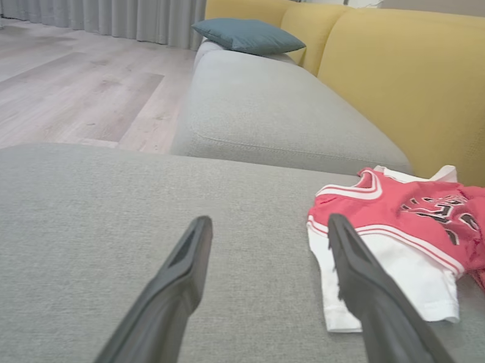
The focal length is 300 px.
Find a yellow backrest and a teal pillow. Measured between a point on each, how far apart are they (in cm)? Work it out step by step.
Yellow backrest: pixel (481, 89), depth ~ 61.0 cm
Teal pillow: pixel (250, 36), depth ~ 152.5 cm
Offset across the image ~ 81.1 cm
Depth offset = 152.5 - 61.0 = 91.5 cm
Straight-line distance = sqrt(offset across the image**2 + depth offset**2) = sqrt(81.1**2 + 91.5**2) = 122.3 cm
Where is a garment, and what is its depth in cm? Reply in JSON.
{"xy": [440, 229], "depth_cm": 31.0}
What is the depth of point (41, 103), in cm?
134.7
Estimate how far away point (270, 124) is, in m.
0.656
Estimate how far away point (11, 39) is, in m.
2.203
